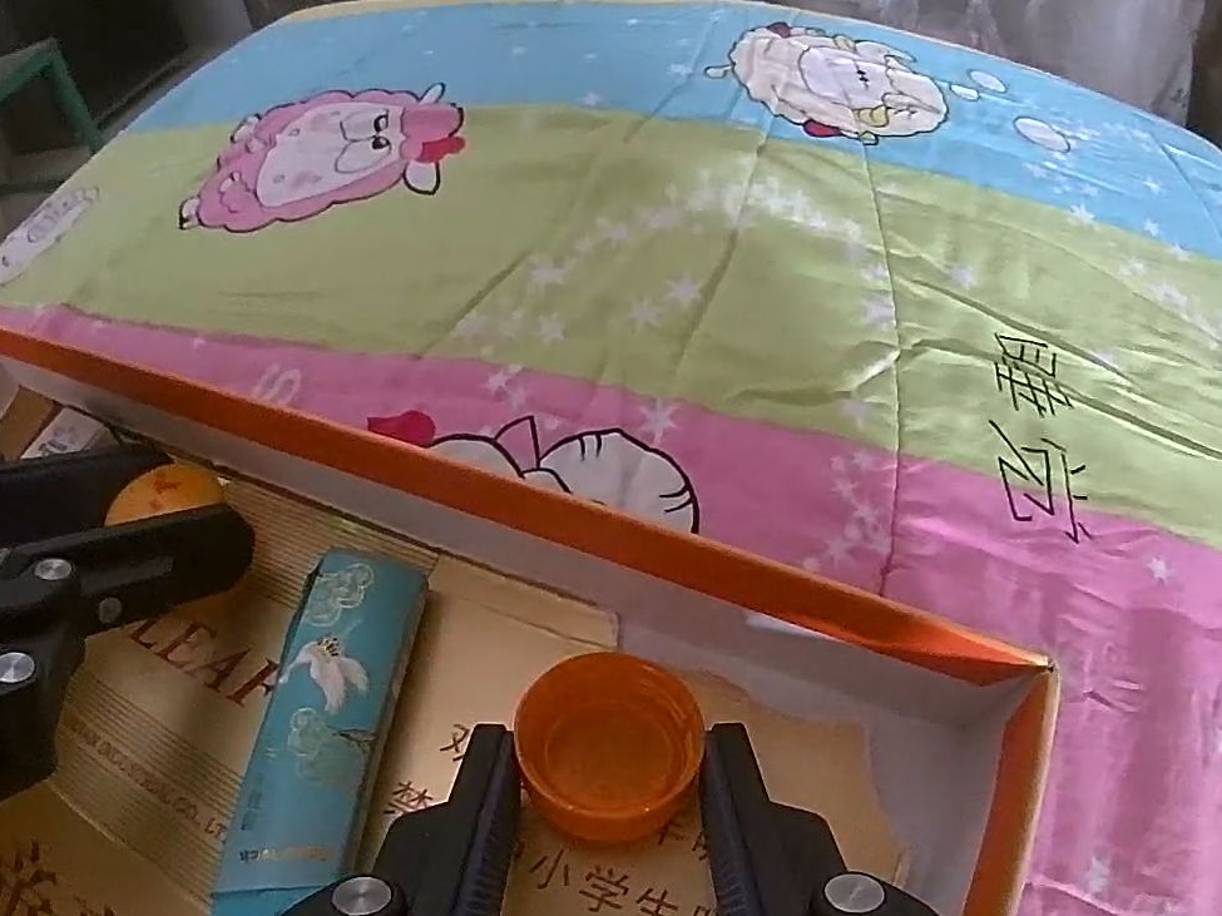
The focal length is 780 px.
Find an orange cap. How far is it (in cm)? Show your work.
Location: (612, 732)
Edges: (582, 838), (628, 656)
Span in the image = sqrt((628 - 582)^2 + (838 - 656)^2) = 188 px
Physical span: about 3.0 cm
Depth = focal length * physical span / span in the image = 780 * 3.0 / 188 = 12.4 cm
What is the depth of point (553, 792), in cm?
11.2
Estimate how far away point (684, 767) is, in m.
0.12
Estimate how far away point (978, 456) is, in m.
0.16
